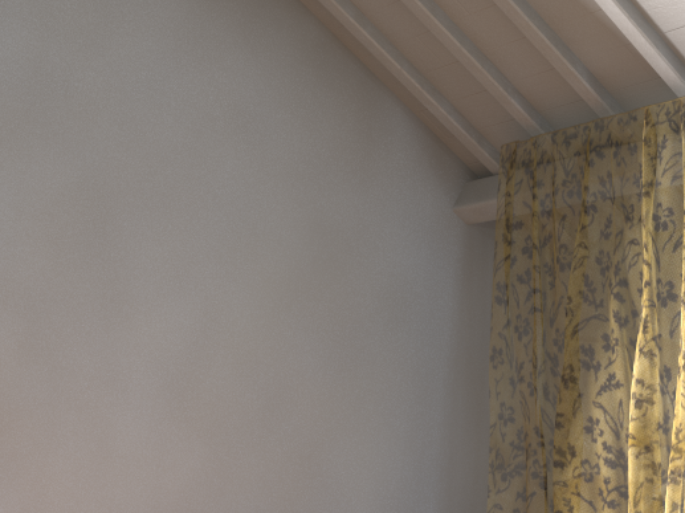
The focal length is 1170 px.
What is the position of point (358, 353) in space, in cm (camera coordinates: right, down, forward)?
(8, 46, 561)

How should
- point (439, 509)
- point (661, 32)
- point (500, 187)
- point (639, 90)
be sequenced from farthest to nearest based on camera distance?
point (500, 187)
point (439, 509)
point (639, 90)
point (661, 32)

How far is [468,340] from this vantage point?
6.02m

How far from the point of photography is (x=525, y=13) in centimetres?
488

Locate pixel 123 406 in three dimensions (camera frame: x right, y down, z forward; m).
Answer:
(-0.91, 0.63, 4.89)

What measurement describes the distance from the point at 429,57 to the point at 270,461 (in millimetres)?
2010

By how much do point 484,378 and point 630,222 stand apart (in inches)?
378

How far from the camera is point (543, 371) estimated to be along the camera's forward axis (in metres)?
14.3

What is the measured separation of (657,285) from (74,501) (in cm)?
1121

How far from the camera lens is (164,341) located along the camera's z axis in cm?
503

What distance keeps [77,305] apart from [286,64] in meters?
1.56

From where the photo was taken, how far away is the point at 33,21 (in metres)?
4.84

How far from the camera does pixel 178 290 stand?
16.7ft

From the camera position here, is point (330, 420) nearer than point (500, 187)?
Yes

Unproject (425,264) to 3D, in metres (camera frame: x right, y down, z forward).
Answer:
(0.42, 0.04, 5.91)

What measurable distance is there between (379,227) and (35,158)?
5.77ft

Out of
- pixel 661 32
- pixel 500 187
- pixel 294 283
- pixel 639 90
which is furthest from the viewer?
pixel 500 187

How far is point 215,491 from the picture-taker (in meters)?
5.09

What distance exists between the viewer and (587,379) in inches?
594

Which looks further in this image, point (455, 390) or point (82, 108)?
point (455, 390)

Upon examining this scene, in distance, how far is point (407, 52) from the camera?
18.3 ft

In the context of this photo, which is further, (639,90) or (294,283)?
(294,283)

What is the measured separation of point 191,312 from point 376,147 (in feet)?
4.36
